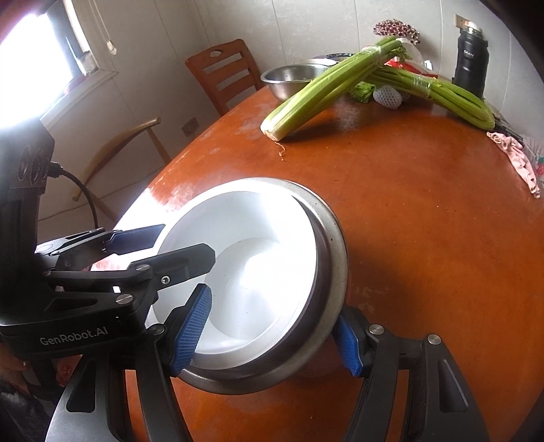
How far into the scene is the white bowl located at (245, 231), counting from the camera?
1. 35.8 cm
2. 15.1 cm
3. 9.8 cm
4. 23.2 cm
2.
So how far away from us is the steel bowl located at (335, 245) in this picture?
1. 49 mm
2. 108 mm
2.
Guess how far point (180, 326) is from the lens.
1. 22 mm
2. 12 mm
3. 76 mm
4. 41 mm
3.
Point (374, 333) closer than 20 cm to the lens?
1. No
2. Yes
2.
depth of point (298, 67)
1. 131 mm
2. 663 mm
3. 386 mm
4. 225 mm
3.
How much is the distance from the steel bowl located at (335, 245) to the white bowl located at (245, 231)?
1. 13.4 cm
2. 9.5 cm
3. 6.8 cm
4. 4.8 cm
3.
